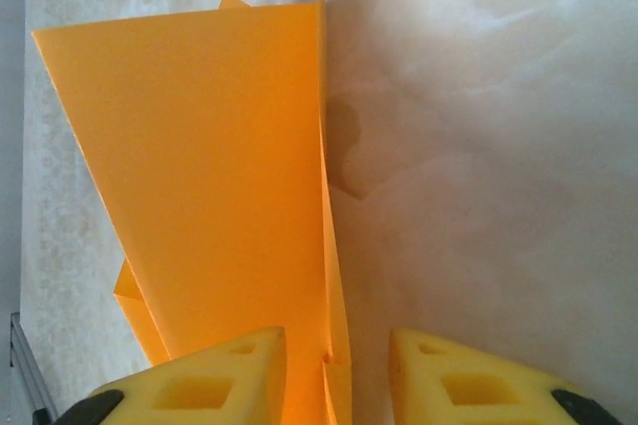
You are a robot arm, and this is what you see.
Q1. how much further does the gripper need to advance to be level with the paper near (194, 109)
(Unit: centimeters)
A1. About 3.1 centimeters, forward only.

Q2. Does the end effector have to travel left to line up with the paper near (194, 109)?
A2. yes

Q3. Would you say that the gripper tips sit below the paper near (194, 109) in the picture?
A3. Yes.

